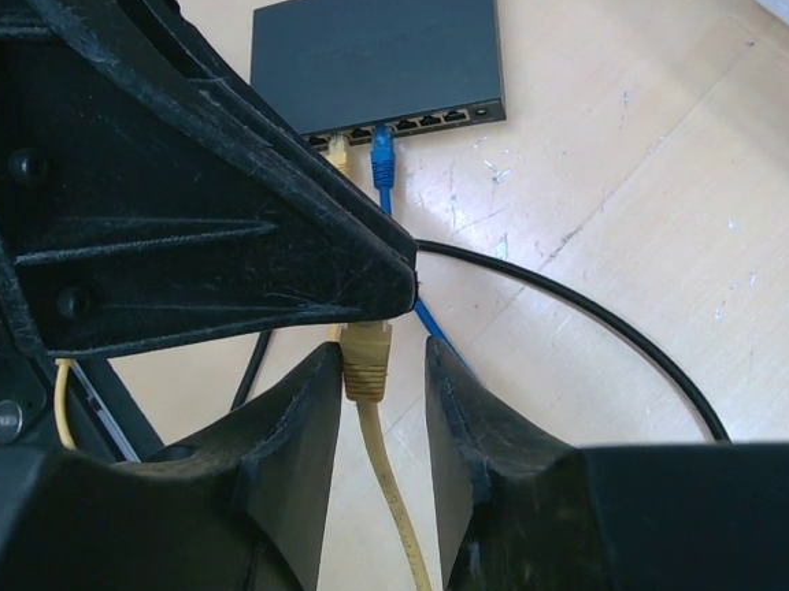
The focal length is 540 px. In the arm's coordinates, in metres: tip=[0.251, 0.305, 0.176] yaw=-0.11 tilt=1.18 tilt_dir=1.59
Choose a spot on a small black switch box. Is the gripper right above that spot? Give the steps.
Small black switch box: at (378, 48)
Where the gripper would land: (382, 353)
Error right in the image ~ -0.041 m
Error up in the image ~ 0.201 m
Image right, in the arm's axes = (cos(yaw), sin(yaw)) = (cos(-0.11), sin(-0.11)) = (0.994, -0.110)
Image up, in the arm's axes = (-sin(yaw), cos(yaw)) = (0.110, 0.994)
Move = error right * image right + error up * image up = -0.041 * (0.994, -0.110) + 0.201 * (0.110, 0.994) = (-0.019, 0.204) m
New position = tip + move = (0.251, 0.305) + (-0.019, 0.204) = (0.232, 0.509) m
Length of the move = sqrt((-0.019)**2 + 0.204**2) = 0.205 m
Lined up (within 0.02 m)? 0.205 >= 0.02, so no
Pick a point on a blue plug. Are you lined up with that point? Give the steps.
Blue plug: at (382, 158)
Where the gripper would land: (382, 353)
Error right in the image ~ -0.043 m
Error up in the image ~ 0.133 m
Image right, in the arm's axes = (cos(yaw), sin(yaw)) = (cos(-0.11), sin(-0.11)) = (0.994, -0.110)
Image up, in the arm's axes = (-sin(yaw), cos(yaw)) = (0.110, 0.994)
Move = error right * image right + error up * image up = -0.043 * (0.994, -0.110) + 0.133 * (0.110, 0.994) = (-0.028, 0.137) m
New position = tip + move = (0.251, 0.305) + (-0.028, 0.137) = (0.223, 0.442) m
Length of the move = sqrt((-0.028)**2 + 0.137**2) = 0.140 m
Lined up (within 0.02 m)? 0.140 >= 0.02, so no
